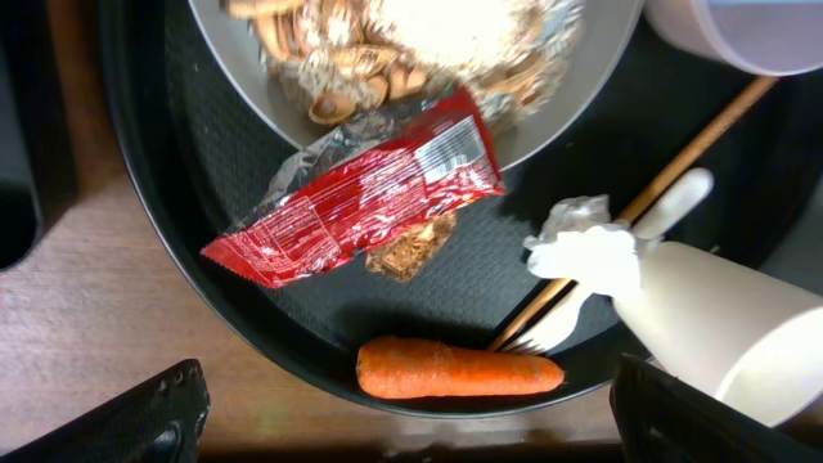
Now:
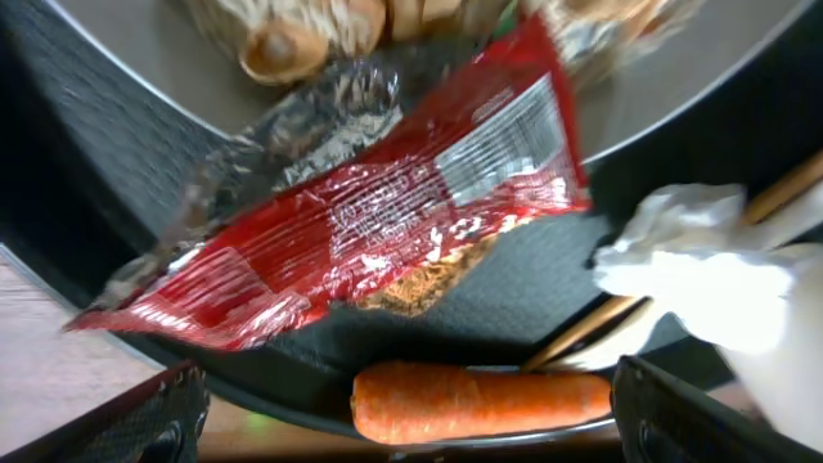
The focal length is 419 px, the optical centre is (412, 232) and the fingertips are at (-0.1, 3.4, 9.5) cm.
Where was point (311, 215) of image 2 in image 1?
[351, 178]
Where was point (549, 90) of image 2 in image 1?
[473, 124]
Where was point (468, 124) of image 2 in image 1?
[431, 135]
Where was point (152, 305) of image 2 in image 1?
[258, 231]
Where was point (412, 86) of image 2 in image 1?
[401, 121]
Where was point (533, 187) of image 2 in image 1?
[469, 175]
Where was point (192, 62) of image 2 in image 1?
[283, 112]
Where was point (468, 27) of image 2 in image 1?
[429, 94]
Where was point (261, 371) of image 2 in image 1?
[291, 338]
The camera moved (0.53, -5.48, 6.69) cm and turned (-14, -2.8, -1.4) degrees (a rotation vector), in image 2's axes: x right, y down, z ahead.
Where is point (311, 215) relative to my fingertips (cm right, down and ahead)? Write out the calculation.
In image 1: (351, 178)
Lens distortion: small
Corrected for the turn = (351, 178) rotated by (14, 2.8, 1.4) degrees = (371, 68)
Disparity in y = 68 − 215 = -147 px
Pixels from centre = 68 − 232 = -164 px
Depth = (focal length × move down − pixels from centre × move ahead) ÷ disparity = (419 × (-5.48) − (-164) × 6.69) ÷ (-147) = (-2296.12 − (-1097.16)) ÷ (-147) = -1198.96 ÷ (-147) = 8.2 cm
Right of the camera = (x − centre x) × depth ÷ focal length = (311 − 412) × 8.2 ÷ 419 = -2.0 cm
Down from the camera = (y − centre y) × depth ÷ focal length = (215 − 232) × 8.2 ÷ 419 = -0.3 cm
Offset = (right, down, depth) − fingertips = (-2.0, -0.3, 8.2) − (-0.1, 3.4, 9.5) = (-1.9, -3.7, -1.3) cm
Between the fingers? no
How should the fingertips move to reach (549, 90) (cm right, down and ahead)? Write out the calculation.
In image 1: (473, 124)
Lens distortion: small
Corrected for the turn = (473, 124) rotated by (14, 2.8, 1.4) degrees = (506, 5)
Disparity in y = 5 − 90 = -85 px
Pixels from centre = 5 − 232 = -227 px
Depth = (focal length × move down − pixels from centre × move ahead) ÷ disparity = (419 × (-5.48) − (-227) × 6.69) ÷ (-85) = (-2296.12 − (-1518.63)) ÷ (-85) = -777.49 ÷ (-85) = 9.1 cm
Right of the camera = (x − centre x) × depth ÷ focal length = (549 − 412) × 9.1 ÷ 419 = 3.0 cm
Down from the camera = (y − centre y) × depth ÷ focal length = (90 − 232) × 9.1 ÷ 419 = -3.1 cm
Offset = (right, down, depth) − fingertips = (3.0, -3.1, 9.1) − (-0.1, 3.4, 9.5) = (3.1, -6.5, -0.4) cm
Between the fingers? no
